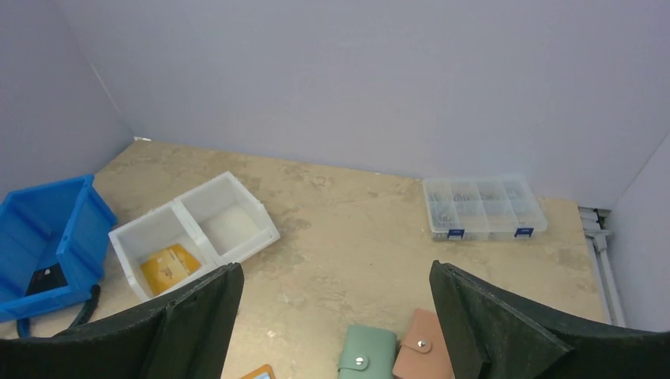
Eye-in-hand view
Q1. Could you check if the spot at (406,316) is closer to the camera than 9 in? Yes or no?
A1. no

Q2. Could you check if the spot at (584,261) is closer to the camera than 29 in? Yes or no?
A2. yes

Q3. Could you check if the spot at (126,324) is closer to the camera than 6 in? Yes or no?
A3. yes

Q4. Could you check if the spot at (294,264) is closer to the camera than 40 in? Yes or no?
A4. yes

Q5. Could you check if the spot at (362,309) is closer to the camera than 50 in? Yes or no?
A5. yes

